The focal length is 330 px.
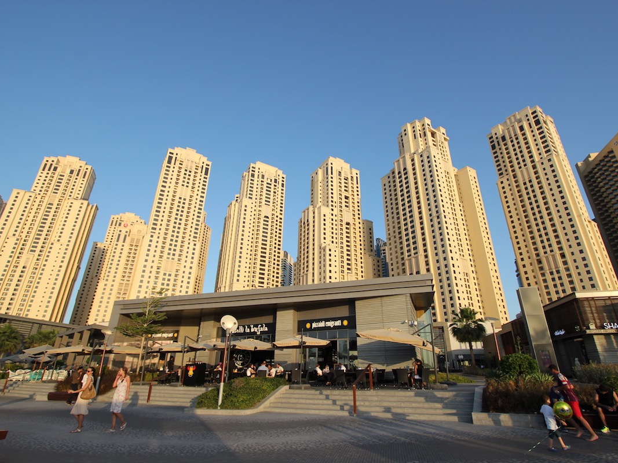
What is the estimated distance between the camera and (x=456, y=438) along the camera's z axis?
780 cm

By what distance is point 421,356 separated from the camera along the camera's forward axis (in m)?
23.7

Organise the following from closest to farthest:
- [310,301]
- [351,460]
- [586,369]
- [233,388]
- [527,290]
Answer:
[351,460] < [233,388] < [586,369] < [527,290] < [310,301]

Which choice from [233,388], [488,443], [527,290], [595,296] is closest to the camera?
[488,443]

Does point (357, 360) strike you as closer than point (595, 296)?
Yes

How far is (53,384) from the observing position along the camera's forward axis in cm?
2211

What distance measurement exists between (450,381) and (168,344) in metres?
19.1

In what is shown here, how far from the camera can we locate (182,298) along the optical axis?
2728 cm

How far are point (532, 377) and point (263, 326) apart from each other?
62.1ft

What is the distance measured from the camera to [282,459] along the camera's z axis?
242 inches

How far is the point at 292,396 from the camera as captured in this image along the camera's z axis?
47.9 ft

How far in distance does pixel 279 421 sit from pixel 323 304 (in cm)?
1351

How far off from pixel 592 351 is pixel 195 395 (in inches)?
1271

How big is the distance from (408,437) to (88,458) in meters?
6.74

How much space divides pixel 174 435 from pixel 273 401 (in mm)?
6266

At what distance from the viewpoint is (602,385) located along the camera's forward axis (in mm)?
8521

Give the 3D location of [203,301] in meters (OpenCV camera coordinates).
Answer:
(-8.29, 5.67, 26.67)

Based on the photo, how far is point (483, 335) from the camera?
50412mm

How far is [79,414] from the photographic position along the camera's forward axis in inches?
354

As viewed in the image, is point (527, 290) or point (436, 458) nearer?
point (436, 458)

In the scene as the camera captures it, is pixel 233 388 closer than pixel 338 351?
Yes

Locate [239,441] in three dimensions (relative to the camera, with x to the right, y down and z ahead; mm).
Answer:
(-1581, 4849, 7684)

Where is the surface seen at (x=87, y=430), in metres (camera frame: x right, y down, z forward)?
(-6.10, 5.53, 9.40)
